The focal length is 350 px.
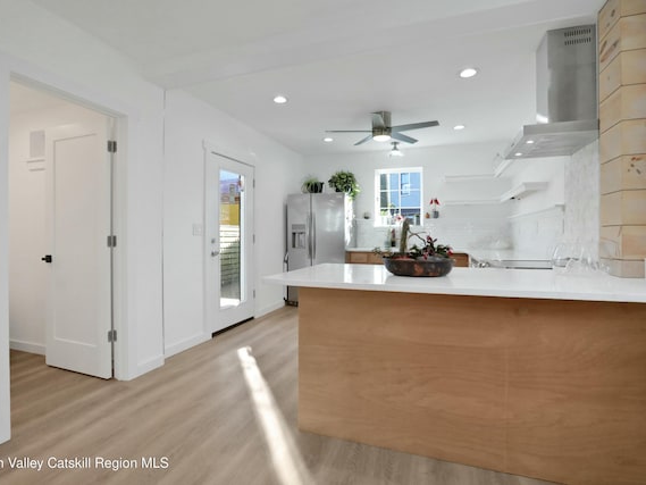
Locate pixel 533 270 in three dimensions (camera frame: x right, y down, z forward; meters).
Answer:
(1.28, 0.17, 2.17)

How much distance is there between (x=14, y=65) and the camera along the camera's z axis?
2018 mm

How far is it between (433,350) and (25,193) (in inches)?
160

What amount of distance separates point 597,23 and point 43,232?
4.75 metres

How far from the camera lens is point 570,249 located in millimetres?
2020

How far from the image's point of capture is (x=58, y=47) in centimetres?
228

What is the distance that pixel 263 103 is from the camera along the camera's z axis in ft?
12.5

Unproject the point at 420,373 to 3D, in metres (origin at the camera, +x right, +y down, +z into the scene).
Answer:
(0.50, 0.67, 1.81)

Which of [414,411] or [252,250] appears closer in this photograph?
[414,411]

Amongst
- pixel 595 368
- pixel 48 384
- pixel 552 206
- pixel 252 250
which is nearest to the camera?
pixel 595 368

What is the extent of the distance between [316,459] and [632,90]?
255 cm

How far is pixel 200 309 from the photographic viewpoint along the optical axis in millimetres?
3770

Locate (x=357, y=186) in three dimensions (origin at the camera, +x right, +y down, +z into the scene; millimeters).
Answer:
(571, -937, 5972)

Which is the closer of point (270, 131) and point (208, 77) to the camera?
point (208, 77)

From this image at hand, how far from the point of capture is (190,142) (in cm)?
360

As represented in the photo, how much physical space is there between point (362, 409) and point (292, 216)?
3.97 m

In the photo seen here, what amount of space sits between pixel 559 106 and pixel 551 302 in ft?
5.12

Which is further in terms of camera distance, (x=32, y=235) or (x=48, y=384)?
(x=32, y=235)

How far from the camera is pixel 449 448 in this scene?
1.78 metres

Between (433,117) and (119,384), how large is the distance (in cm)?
416

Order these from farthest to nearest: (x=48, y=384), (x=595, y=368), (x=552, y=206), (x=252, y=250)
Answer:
(x=252, y=250), (x=552, y=206), (x=48, y=384), (x=595, y=368)

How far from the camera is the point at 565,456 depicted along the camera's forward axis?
162 centimetres

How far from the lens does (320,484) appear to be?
1609mm
